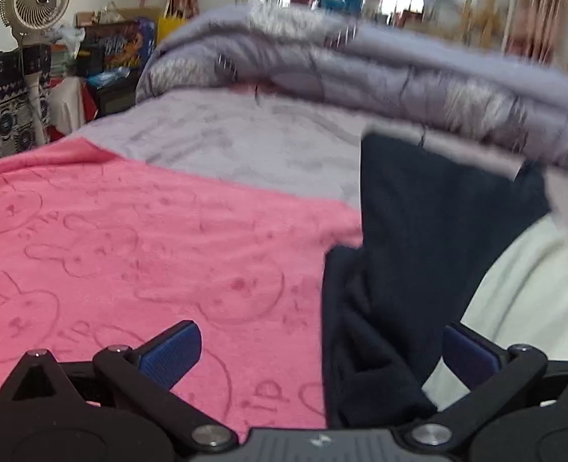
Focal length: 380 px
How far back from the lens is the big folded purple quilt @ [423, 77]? Approximately 756mm
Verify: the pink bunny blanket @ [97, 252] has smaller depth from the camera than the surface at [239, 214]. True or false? True
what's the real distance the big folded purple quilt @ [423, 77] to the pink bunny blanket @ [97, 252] Approximately 754mm
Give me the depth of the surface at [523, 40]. Approximately 1601mm
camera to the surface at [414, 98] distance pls Approximately 769mm
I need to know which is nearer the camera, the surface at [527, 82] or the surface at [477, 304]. The surface at [477, 304]
